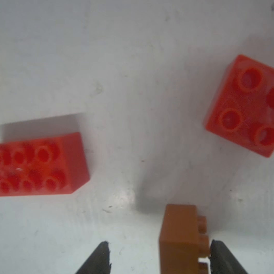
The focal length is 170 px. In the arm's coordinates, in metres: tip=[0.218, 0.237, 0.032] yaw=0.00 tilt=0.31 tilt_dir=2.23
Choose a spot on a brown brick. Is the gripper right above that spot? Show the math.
Brown brick: at (179, 251)
Spot straight below the gripper: (156, 247)
Error right in the image ≈ 0.012 m
Error up in the image ≈ 0.008 m (as if seen from straight overhead; perspective puts the point's pixel below the landing spot)
Image right, in the arm's axes = (cos(yaw), sin(yaw)) = (cos(0.00), sin(0.00)) = (1.000, 0.000)
Image up, in the arm's axes = (-sin(yaw), cos(yaw)) = (0.000, 1.000)
Move = error right * image right + error up * image up = 0.012 * (1.000, 0.000) + 0.008 * (0.000, 1.000) = (0.012, 0.008) m
Target = tip + move = (0.218, 0.237) + (0.012, 0.008) = (0.230, 0.245) m
Length of the move = sqrt(0.012^2 + 0.008^2) = 0.014 m
Lined up (within 0.02 m)? 0.014 < 0.02, so yes
